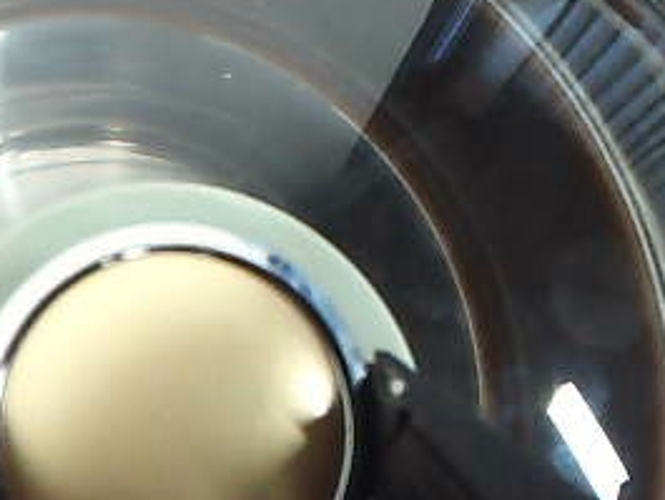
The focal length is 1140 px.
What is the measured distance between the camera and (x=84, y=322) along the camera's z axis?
0.381ft

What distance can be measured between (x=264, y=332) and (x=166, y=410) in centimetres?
1.3

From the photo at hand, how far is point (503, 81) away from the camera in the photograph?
19.9 centimetres

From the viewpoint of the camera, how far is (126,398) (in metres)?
0.116

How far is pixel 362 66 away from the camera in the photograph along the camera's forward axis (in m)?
0.203

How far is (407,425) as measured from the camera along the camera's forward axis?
0.373 feet

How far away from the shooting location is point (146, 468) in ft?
0.380

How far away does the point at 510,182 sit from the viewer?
20.6 centimetres

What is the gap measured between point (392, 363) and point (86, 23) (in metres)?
0.094

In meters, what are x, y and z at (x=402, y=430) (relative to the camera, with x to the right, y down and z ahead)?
(0.007, 0.017, 0.114)

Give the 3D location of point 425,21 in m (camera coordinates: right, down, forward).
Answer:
(0.016, -0.039, 0.197)

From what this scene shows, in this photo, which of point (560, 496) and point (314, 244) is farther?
point (314, 244)

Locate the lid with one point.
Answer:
(104, 179)

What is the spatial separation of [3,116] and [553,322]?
10.4cm

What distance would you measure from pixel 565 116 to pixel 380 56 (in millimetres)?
33

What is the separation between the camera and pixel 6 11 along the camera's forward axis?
0.604ft
